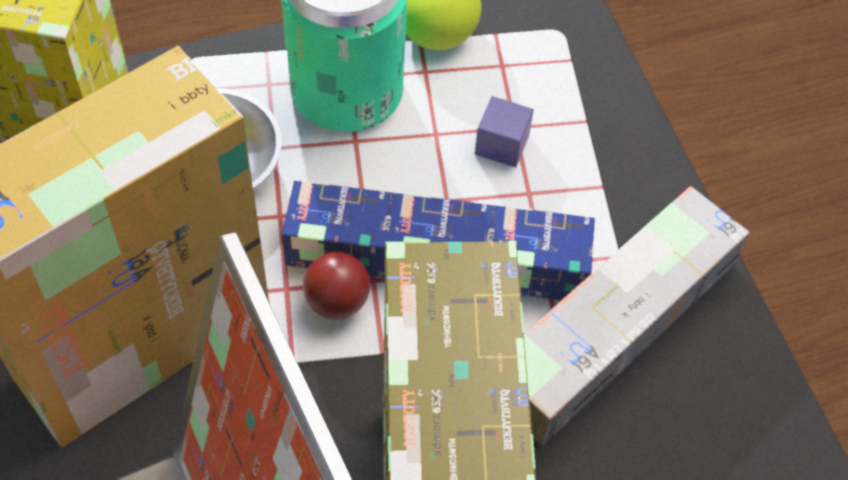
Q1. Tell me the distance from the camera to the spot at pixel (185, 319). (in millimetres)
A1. Close to 754 mm.

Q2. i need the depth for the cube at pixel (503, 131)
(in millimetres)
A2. About 863 mm from the camera.

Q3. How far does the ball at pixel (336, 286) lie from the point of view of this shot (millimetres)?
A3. About 785 mm from the camera.

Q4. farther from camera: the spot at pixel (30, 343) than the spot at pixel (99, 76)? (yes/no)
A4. No.

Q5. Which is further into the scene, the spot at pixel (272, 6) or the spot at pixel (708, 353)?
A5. I think the spot at pixel (272, 6).

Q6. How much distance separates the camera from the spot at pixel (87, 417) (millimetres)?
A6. 759 mm from the camera.

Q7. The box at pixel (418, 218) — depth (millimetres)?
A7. 814 mm, roughly.

